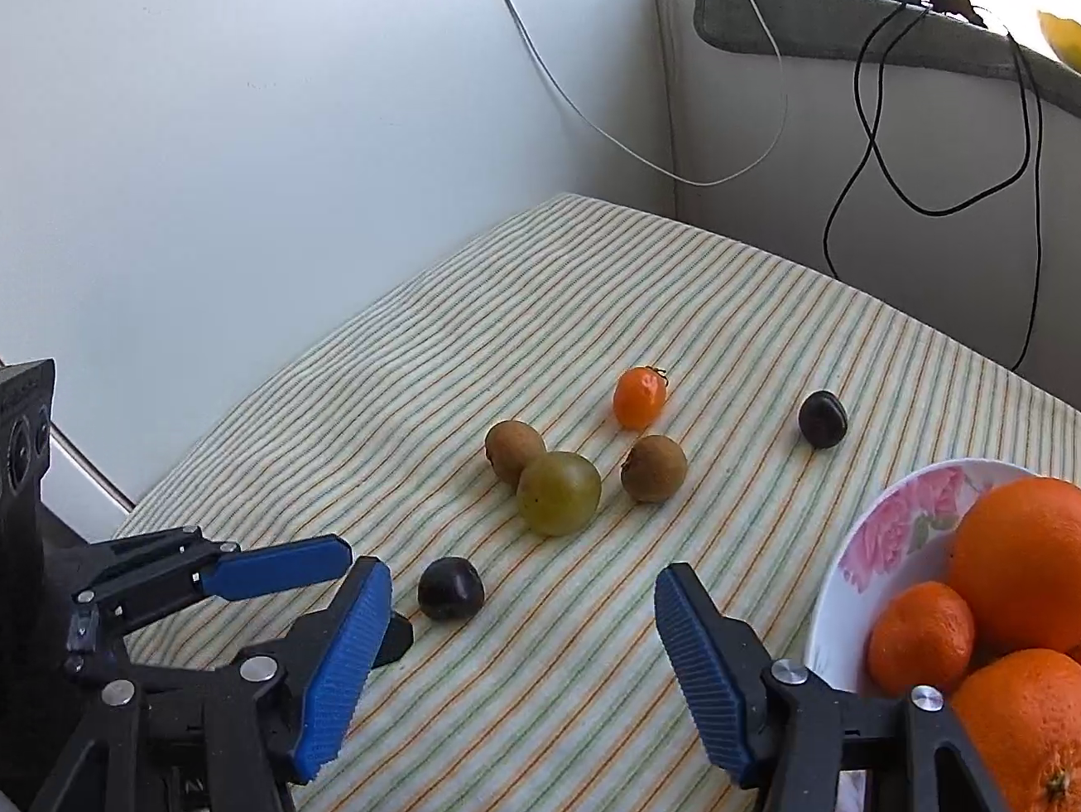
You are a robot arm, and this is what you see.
Tell me the width of the green fruit at (557,485) in the real world. Round it. Best guess: 3 cm.
How much distance separates the camera from the green fruit at (557,485)? Round it. I'd say 19 cm.
What's the distance from my viewpoint to the flowered plate at (897,545)? Round it. Roughly 14 cm.
